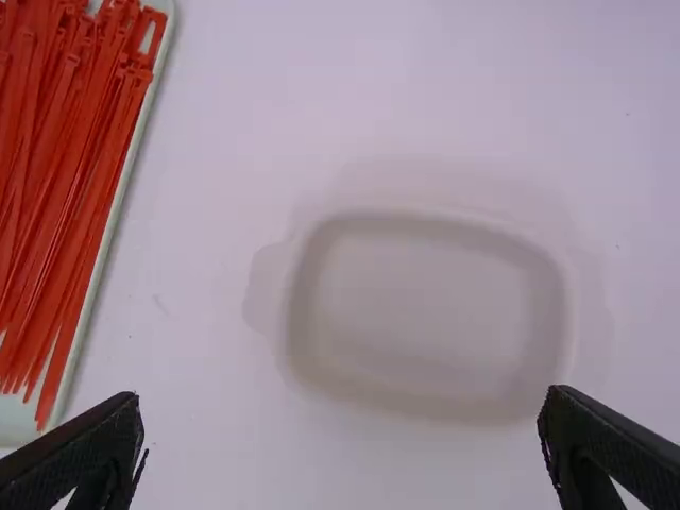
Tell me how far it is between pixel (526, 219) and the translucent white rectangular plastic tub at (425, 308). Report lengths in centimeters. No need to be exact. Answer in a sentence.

The straight-line distance between pixel (526, 219) and the translucent white rectangular plastic tub at (425, 308) is 10 centimeters.

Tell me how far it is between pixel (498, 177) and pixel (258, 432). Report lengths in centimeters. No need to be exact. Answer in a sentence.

The straight-line distance between pixel (498, 177) and pixel (258, 432) is 27 centimeters.

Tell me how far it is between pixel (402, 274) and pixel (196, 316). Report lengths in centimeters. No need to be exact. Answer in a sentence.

The straight-line distance between pixel (402, 274) and pixel (196, 316) is 16 centimeters.

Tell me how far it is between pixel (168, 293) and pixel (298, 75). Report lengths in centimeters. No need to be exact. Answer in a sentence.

The straight-line distance between pixel (168, 293) and pixel (298, 75) is 20 centimeters.

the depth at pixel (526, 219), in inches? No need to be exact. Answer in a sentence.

The range from the camera to pixel (526, 219) is 13 inches.

